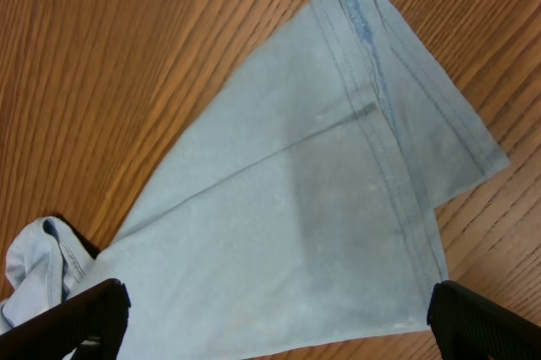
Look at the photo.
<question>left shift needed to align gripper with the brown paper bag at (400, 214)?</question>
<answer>I can't tell, because I don't see any brown paper bag.</answer>
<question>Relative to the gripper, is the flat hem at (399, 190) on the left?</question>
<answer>no</answer>
